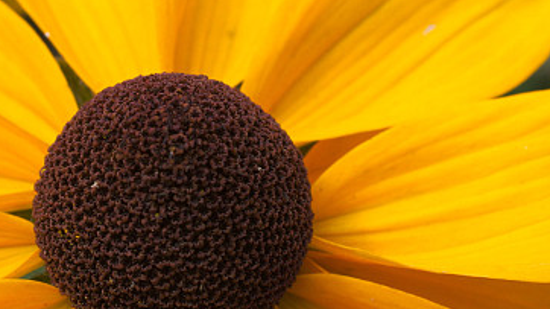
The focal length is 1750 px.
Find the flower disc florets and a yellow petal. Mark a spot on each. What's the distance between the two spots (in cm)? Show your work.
Flower disc florets: at (172, 210), depth ~ 12.0 cm
Yellow petal: at (547, 187), depth ~ 12.2 cm
Gap across the image ~ 2.6 cm
Depth gap = 12.2 - 12.0 = 0.2 cm
Distance = sqrt(gap across the image**2 + depth gap**2) = sqrt(2.6**2 + 0.2**2) = 2.6 cm
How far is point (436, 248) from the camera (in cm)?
12.5
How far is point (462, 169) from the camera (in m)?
0.126
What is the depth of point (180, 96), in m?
0.123
